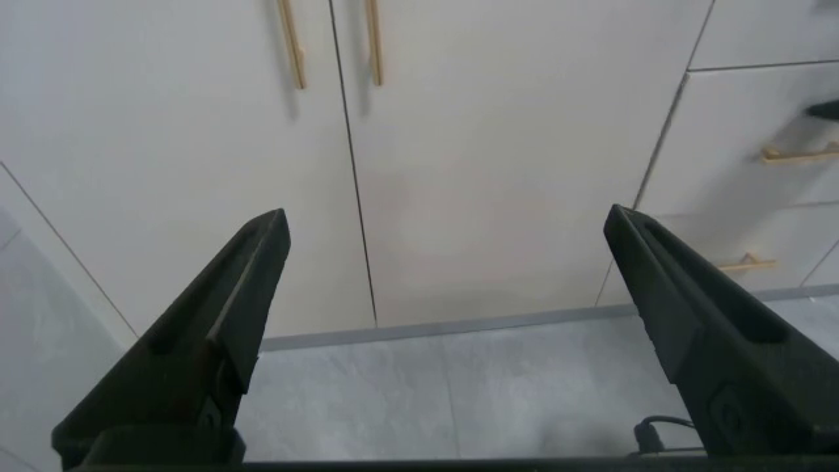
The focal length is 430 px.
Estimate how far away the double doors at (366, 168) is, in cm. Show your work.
Actual size ≈ 77.3 cm
Edge pixels: (8, 168), (645, 168)
Size in the image = 645 − 8 = 637 px
Depth = focal length × actual size ÷ size in the image = 430 × 77.3 ÷ 637 = 52.2 cm
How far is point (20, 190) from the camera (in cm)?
47.8
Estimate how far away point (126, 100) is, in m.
0.43
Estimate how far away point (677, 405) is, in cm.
77.0
